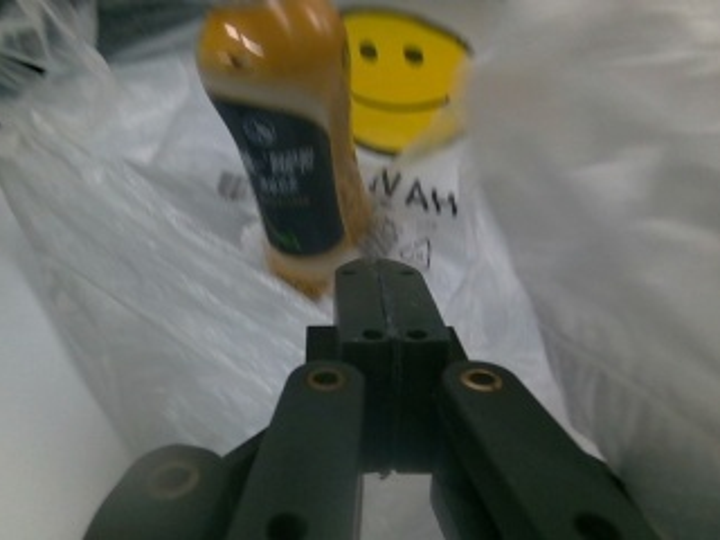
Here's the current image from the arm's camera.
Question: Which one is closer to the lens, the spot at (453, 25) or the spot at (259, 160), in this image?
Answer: spot at (259, 160)

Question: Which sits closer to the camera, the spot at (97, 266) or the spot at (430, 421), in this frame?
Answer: spot at (430, 421)

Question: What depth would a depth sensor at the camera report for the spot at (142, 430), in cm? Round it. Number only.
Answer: 21

